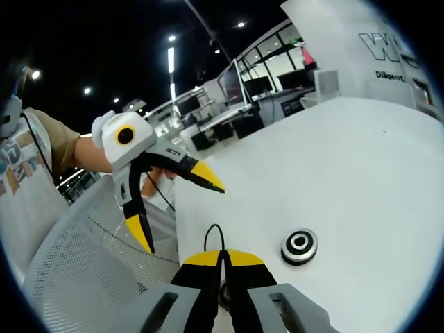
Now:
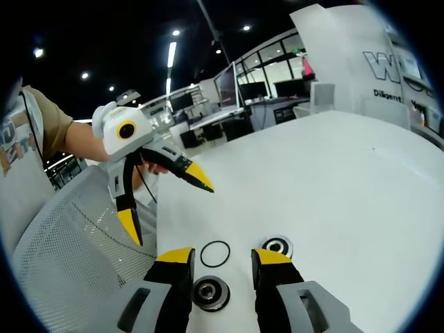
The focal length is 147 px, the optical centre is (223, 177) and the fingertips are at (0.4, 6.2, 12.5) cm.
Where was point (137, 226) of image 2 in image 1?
[147, 232]
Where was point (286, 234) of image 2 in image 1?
[310, 226]
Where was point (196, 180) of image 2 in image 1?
[203, 180]
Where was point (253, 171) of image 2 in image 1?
[267, 166]
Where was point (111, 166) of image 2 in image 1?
[117, 174]
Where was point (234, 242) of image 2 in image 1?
[255, 241]
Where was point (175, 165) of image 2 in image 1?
[180, 166]
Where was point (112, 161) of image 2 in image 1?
[117, 169]
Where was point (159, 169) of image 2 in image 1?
[168, 174]
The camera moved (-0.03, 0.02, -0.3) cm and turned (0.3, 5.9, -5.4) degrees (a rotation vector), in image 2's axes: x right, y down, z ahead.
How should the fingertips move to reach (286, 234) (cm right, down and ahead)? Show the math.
Same point in image 1: (310, 226)
Lens distortion: too large to triangulate
Depth ≈ 17.4 cm
Right of the camera ≈ 8.5 cm
Down from the camera ≈ 7.7 cm
Offset = (right, down, depth) − fingertips = (8.5, 7.7, 17.4) − (0.4, 6.2, 12.5) = (8.1, 1.5, 4.9) cm
Between the fingers? no
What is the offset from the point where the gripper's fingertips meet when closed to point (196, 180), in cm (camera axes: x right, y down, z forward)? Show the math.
Same point in image 1: (203, 180)
Lens distortion: small
Without the rotation = (203, 180) rotated by (-0.3, -5.9, 5.4) degrees = (187, 178)
Shift in x = 187 − 196 = -9 px, too small to triangulate
Depth ≈ 19.6 cm
Right of the camera = (x − centre x) × depth ÷ focal length = (196 − 223) × 19.6 ÷ 147 = -3.6 cm
Down from the camera = (y − centre y) × depth ÷ focal length = (180 − 177) × 19.6 ÷ 147 = 0.4 cm
Offset = (right, down, depth) − fingertips = (-3.6, 0.4, 19.6) − (0.4, 6.2, 12.5) = (-4.0, -5.8, 7.1) cm
Between the fingers? no
